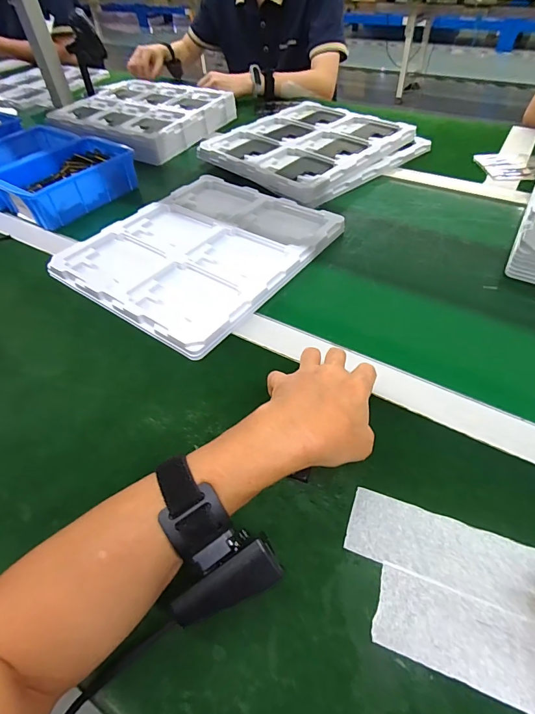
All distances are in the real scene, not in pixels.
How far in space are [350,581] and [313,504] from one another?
59 mm

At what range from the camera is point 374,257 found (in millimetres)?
535

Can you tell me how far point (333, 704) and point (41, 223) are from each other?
2.194ft

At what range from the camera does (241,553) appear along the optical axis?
9.83 inches

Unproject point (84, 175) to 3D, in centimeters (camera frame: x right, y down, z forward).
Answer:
(-28.5, -28.3, 61.0)

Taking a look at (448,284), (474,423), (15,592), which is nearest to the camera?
(15,592)

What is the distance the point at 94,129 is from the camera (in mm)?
749

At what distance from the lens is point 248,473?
0.790 ft

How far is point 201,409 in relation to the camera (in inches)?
14.79

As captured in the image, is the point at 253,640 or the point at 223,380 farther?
the point at 223,380

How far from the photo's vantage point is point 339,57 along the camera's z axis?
38.71 inches

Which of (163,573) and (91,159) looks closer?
(163,573)

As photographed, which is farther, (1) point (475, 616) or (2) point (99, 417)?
(2) point (99, 417)

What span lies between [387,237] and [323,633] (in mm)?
484

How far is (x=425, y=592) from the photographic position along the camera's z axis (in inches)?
10.65

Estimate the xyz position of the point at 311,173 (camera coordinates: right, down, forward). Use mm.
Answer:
(71, -298, 637)

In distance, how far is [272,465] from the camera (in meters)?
0.242

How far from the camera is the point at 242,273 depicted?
490 mm

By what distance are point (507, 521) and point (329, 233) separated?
39.7 centimetres

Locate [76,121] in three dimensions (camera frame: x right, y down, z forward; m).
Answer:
(-0.381, -0.469, 0.782)

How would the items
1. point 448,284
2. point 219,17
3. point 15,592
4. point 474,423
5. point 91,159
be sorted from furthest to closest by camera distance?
1. point 219,17
2. point 91,159
3. point 448,284
4. point 474,423
5. point 15,592

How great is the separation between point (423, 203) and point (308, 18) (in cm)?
66.7

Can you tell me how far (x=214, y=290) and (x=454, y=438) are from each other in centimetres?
30.2
